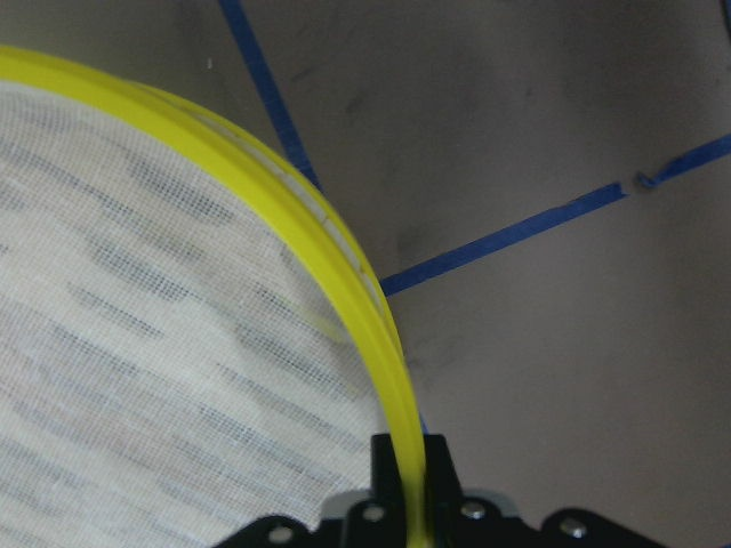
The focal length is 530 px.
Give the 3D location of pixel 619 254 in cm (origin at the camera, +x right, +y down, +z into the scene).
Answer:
(13.8, -0.9, 29.4)

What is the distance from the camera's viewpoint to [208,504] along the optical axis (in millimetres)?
176

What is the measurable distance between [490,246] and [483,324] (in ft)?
0.147

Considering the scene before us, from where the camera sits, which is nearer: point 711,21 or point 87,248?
point 87,248

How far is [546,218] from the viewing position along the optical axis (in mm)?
289

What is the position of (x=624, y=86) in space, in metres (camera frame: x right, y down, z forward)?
(0.133, -0.097, 0.278)

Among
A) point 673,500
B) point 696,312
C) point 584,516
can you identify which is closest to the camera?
point 584,516

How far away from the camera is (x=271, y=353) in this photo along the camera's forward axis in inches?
6.39

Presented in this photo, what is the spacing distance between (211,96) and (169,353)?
0.527 feet

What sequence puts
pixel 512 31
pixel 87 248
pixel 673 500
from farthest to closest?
pixel 673 500
pixel 512 31
pixel 87 248

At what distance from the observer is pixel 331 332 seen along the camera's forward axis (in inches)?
6.18

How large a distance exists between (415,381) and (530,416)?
0.072 m

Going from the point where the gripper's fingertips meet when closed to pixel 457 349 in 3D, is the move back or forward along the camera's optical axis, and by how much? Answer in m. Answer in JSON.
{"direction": "forward", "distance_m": 0.141}

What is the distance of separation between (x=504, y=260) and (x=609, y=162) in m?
0.077

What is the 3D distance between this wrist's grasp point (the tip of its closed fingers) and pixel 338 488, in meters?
0.028

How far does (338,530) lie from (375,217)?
19.2cm

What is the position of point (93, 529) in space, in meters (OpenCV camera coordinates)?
(-0.095, 0.088, 0.178)

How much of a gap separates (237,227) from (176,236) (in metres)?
0.018

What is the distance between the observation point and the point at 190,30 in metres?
0.266

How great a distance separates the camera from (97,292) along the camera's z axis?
0.157 metres

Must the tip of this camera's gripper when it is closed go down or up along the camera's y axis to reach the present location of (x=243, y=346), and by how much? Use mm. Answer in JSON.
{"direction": "up", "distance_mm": 37}

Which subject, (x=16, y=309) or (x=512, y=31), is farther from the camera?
(x=512, y=31)

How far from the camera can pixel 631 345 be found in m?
0.304

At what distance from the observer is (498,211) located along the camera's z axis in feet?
0.944

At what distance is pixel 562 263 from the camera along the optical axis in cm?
29.4

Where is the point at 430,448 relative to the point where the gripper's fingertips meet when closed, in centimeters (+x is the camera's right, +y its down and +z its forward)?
(0.5, -1.1, -1.4)

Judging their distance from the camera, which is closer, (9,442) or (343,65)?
(9,442)
